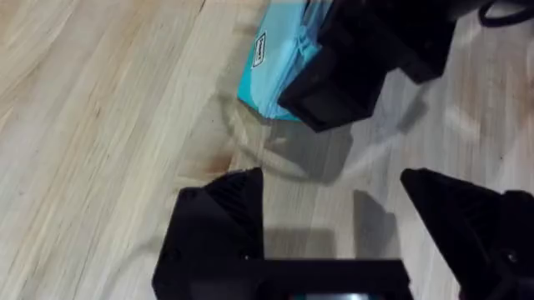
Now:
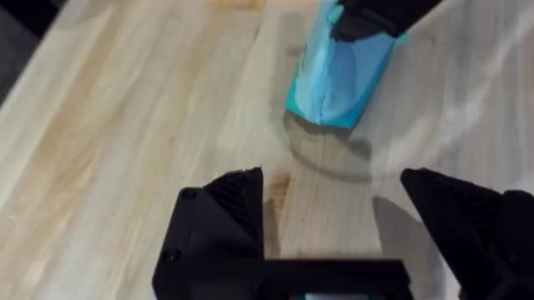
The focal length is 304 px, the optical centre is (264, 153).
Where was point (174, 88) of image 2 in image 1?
[104, 54]
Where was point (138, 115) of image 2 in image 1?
[58, 80]
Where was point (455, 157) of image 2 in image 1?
[388, 148]
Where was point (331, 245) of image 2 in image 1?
[268, 230]
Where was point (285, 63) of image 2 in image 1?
[232, 40]
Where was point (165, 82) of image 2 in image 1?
[93, 46]
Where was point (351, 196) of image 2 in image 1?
[291, 182]
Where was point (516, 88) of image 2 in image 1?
[442, 88]
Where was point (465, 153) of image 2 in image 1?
[397, 145]
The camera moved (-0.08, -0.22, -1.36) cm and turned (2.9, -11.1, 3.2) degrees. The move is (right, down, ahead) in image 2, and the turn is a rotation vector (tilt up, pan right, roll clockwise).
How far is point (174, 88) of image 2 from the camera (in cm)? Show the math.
Same point in image 1: (104, 54)
Lens distortion: small
Corrected for the turn = (104, 54) rotated by (-2.9, 11.1, -3.2) degrees = (170, 84)
Disparity in x = 170 - 174 = -4 px, too small to triangulate
Depth ≈ 38.3 cm
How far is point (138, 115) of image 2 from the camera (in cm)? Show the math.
Same point in image 1: (58, 80)
Lens distortion: small
Corrected for the turn = (58, 80) rotated by (-2.9, 11.1, -3.2) degrees = (133, 111)
Disparity in x = 133 - 138 = -5 px, too small to triangulate
Depth ≈ 37.7 cm
